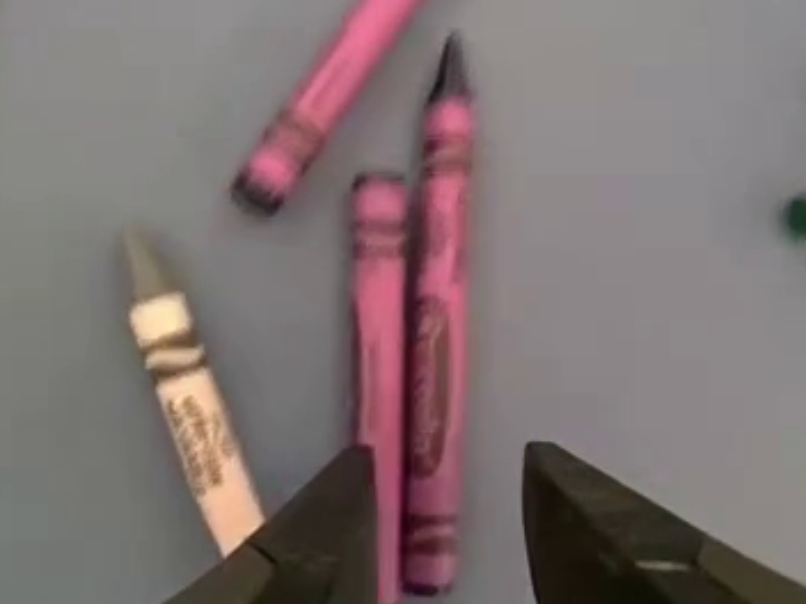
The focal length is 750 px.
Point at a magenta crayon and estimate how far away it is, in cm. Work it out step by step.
Pixel: (440, 296)
Endpoints: (429, 594), (448, 38)
Apparent size = √((448 − 429)² + (594 − 38)²) = 556 px
Physical size ≈ 9.1 cm
Depth = focal length × physical size / apparent size = 750 × 9.1 / 556 = 12.3 cm
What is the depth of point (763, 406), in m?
0.139
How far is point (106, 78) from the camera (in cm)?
11.6
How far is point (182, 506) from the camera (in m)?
0.117
